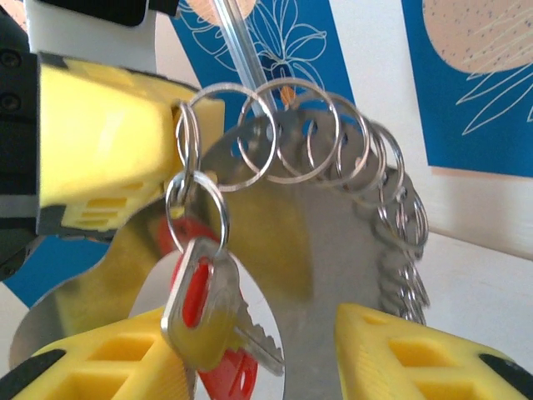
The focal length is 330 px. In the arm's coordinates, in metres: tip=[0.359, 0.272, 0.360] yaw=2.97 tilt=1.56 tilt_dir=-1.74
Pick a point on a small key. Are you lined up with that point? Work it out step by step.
Small key: pixel (191, 341)
Going straight down, the gripper lands at: (269, 317)
Error right in the image ~ -0.011 m
Error up in the image ~ -0.021 m
Image right, in the arm's axes = (cos(yaw), sin(yaw)) = (cos(2.97), sin(2.97)) = (-0.985, 0.171)
Image up, in the arm's axes = (-sin(yaw), cos(yaw)) = (-0.171, -0.985)
Move = error right * image right + error up * image up = -0.011 * (-0.985, 0.171) + (-0.021) * (-0.171, -0.985) = (0.014, 0.019) m
New position = tip + move = (0.359, 0.272) + (0.014, 0.019) = (0.373, 0.291) m
Distance to move = sqrt(0.014**2 + 0.019**2) = 0.024 m
Lined up (within 0.02 m)? 0.024 >= 0.02, so no
